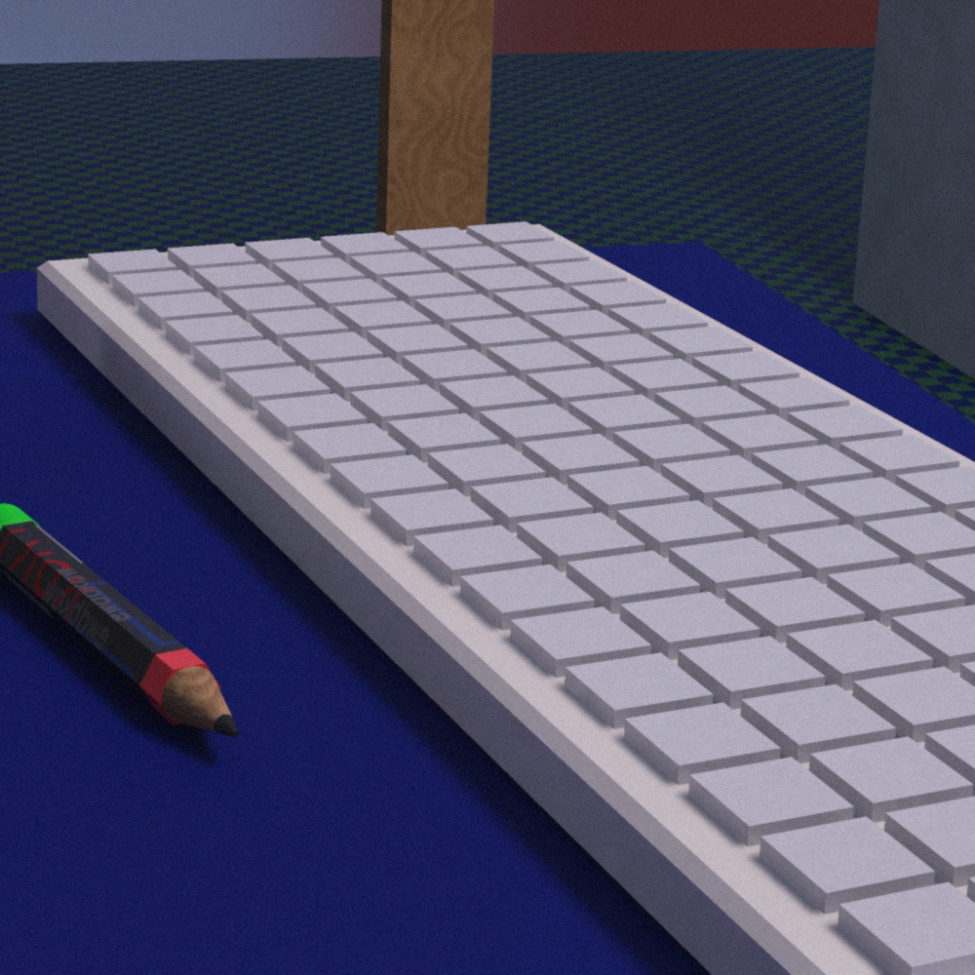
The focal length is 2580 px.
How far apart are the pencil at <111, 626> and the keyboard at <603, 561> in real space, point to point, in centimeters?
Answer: 8.0cm
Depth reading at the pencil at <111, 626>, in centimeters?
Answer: 40.9cm
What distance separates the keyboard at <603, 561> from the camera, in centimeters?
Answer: 42.2cm
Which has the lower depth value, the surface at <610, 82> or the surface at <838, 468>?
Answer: The surface at <838, 468>
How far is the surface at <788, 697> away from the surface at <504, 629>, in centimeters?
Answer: 5.0cm
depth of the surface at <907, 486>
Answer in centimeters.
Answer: 46.5cm
